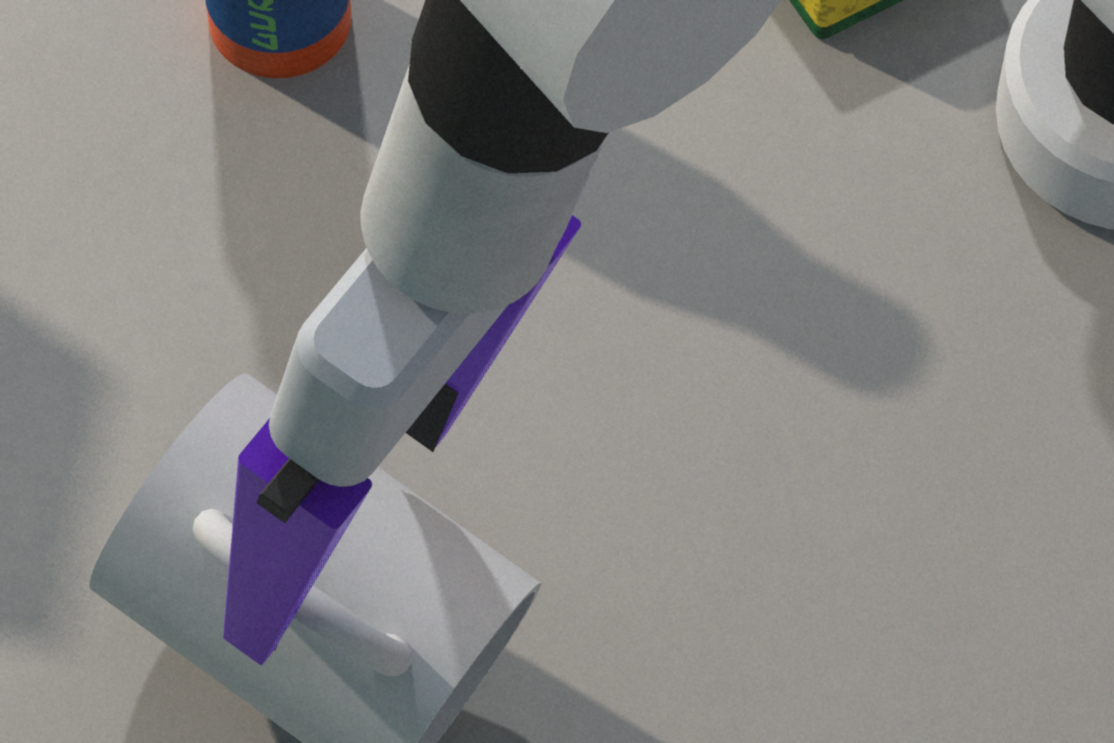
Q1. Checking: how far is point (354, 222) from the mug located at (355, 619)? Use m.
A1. 0.21 m

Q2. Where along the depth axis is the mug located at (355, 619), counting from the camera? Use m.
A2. 1.09 m

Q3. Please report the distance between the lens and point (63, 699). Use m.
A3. 1.20 m

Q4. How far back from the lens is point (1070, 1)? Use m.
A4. 1.27 m

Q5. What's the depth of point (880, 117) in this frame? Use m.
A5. 1.29 m

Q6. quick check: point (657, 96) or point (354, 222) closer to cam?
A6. point (657, 96)

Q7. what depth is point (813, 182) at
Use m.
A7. 1.28 m

